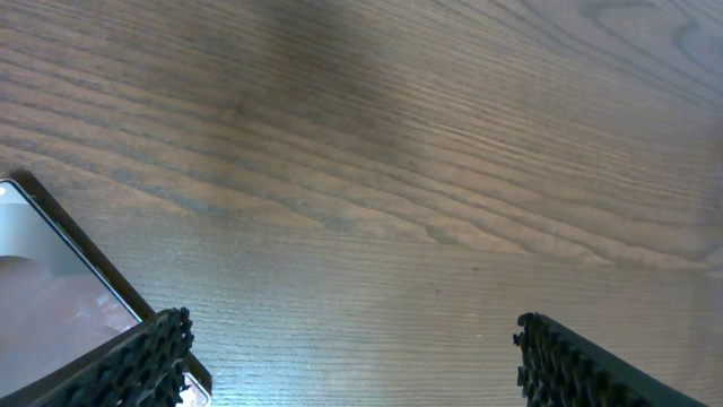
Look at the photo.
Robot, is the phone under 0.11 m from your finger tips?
no

